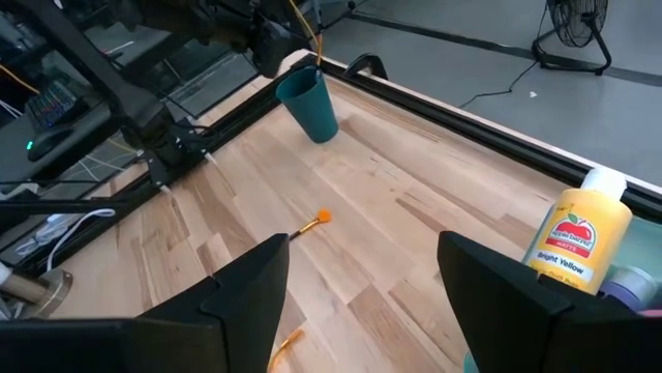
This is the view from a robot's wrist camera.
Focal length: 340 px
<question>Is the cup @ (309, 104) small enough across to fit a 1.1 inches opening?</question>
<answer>no</answer>
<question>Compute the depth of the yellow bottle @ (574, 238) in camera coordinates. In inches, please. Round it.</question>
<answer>Approximately 10 inches.</answer>
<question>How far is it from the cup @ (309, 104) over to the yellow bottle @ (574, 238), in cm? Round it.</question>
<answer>It's about 39 centimeters.</answer>
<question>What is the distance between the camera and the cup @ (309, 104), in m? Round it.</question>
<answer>That's 0.52 meters.</answer>
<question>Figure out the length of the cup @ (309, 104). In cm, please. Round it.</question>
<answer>Best guess, 13 centimeters.</answer>
